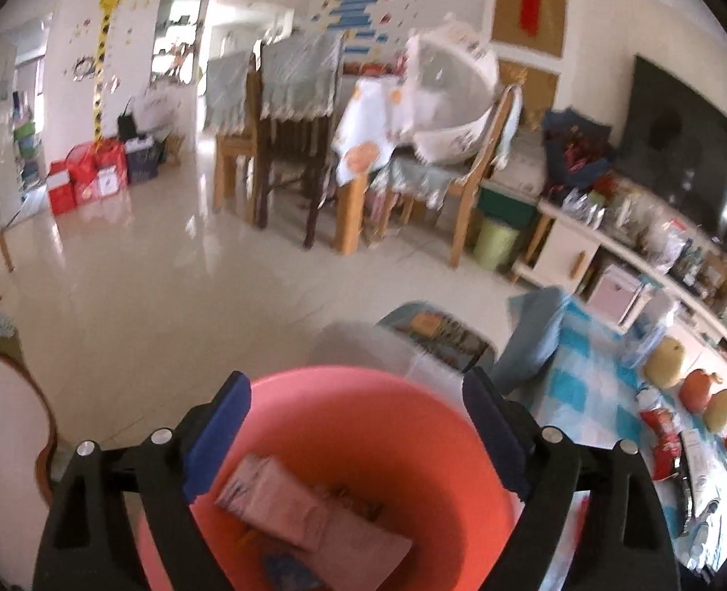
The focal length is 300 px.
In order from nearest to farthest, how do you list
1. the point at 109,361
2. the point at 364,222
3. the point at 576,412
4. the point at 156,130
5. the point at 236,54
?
the point at 576,412
the point at 109,361
the point at 236,54
the point at 364,222
the point at 156,130

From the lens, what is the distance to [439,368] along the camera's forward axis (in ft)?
0.870

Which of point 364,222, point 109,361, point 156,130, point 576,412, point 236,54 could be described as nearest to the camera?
point 576,412

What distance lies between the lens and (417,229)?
173.0 cm

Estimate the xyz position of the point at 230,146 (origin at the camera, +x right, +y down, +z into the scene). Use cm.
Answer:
(-69.6, -78.6, 134.1)

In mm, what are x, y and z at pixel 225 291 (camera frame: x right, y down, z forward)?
(-513, -14, 1041)

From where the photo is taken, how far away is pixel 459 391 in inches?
9.97

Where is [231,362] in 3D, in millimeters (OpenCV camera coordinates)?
(-379, 195, 794)

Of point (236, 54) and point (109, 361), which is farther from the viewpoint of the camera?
point (236, 54)

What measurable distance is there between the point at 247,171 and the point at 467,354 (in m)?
1.857

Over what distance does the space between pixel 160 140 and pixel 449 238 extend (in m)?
2.683

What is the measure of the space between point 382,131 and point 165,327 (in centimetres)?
105.7

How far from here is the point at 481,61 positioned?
0.818 m

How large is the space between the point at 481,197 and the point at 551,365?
4.152ft

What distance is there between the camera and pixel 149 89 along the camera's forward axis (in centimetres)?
173.2

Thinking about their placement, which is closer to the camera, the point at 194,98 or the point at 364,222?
the point at 364,222

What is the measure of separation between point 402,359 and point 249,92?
4.316 ft

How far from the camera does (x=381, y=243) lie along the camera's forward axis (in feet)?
4.965

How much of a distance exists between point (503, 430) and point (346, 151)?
1125 mm

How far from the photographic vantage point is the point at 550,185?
117.6 centimetres

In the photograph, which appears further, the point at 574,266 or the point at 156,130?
the point at 156,130

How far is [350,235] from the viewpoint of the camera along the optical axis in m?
1.319

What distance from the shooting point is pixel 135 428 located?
55.0 centimetres
